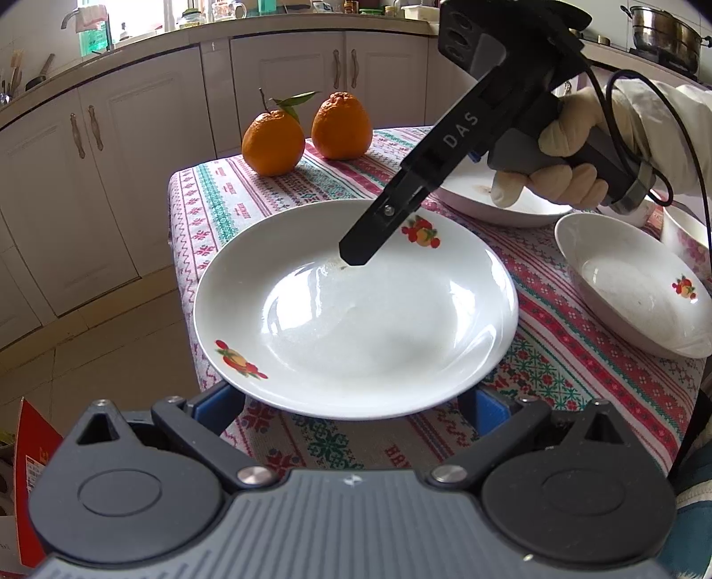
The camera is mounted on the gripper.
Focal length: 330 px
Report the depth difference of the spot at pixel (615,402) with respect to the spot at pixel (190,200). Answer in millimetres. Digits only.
-190
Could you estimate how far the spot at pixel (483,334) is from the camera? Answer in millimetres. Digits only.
162
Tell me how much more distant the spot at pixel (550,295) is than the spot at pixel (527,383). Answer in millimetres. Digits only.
53
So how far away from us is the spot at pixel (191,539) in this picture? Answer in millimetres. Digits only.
40
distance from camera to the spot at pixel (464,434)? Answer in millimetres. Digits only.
144
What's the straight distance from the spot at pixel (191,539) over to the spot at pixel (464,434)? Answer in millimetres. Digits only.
133
